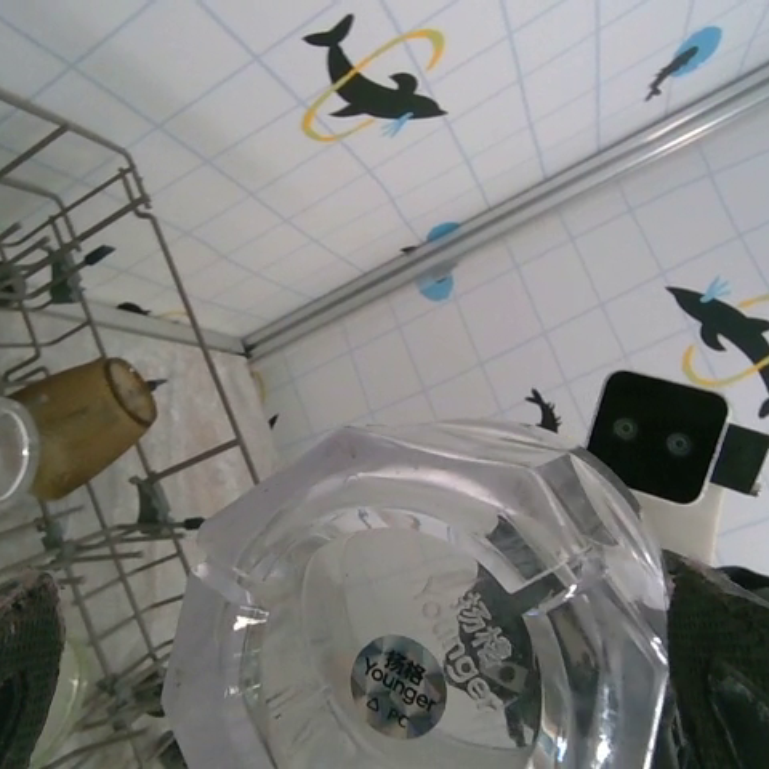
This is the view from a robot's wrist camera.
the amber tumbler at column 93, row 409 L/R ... Left
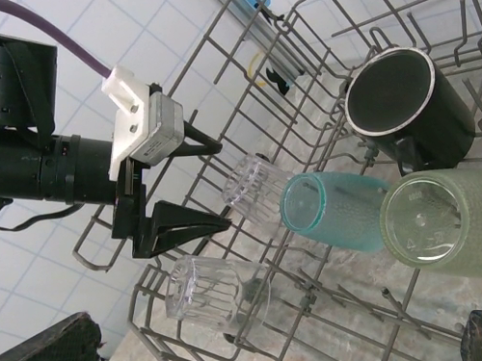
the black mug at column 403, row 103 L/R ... Right
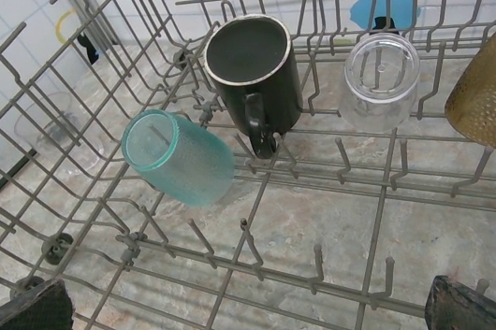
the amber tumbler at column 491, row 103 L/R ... Right
